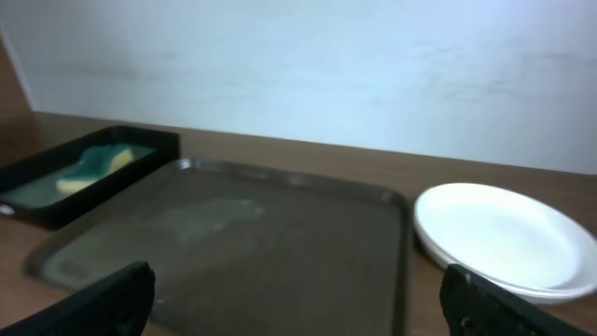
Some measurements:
> Tell me which way, left or right, the TCP should go for the plate located at 490,230.
1. left 2. right
2. right
> How far should I advance the hand so its fingertips are level with the plate located at 490,230?
1. 34.9 cm 2. 24.1 cm
2. 24.1 cm
